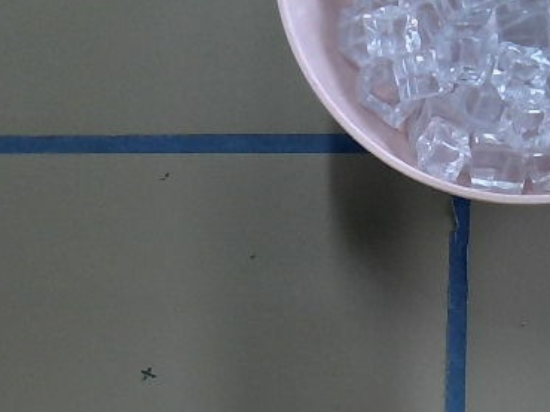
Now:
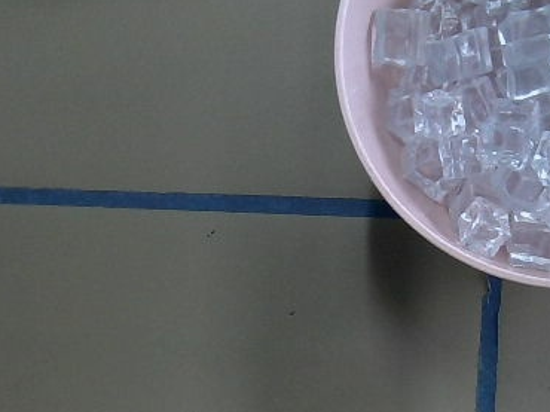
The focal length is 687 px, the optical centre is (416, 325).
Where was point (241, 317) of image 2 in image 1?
[200, 263]
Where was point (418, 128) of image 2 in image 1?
[370, 47]
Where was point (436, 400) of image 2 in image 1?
[405, 342]
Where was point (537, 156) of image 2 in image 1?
[496, 71]
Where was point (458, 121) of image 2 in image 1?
[413, 38]
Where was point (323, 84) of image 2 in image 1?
[276, 13]
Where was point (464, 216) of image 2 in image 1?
[422, 138]
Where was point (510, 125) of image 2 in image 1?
[465, 35]
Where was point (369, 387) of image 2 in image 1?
[335, 330]
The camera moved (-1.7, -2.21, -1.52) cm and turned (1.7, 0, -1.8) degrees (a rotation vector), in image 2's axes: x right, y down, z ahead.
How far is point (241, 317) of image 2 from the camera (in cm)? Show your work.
In image 1: (200, 263)
Lens distortion: small
Without the rotation = (200, 263) rotated by (-1.7, 0, 1.8) degrees = (202, 277)
Shift in y = 277 - 317 = -40 px
Pixels from centre = 277 - 325 = -48 px
Depth = (focal length * move down - pixels from centre * move ahead) / shift = (687 * (-2.21) - (-48) * (-1.52)) / (-40) = (-1518.27 - 72.96) / (-40) = -1591.23 / (-40) = 39.8 cm
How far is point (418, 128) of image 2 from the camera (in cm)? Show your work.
In image 1: (370, 47)
Lens distortion: small
Without the rotation = (370, 47) rotated by (-1.7, 0, 1.8) degrees = (379, 69)
Shift in y = 69 - 128 = -59 px
Pixels from centre = 69 - 325 = -256 px
Depth = (focal length * move down - pixels from centre * move ahead) / shift = (687 * (-2.21) - (-256) * (-1.52)) / (-59) = (-1518.27 - 389.12) / (-59) = -1907.39 / (-59) = 32.3 cm
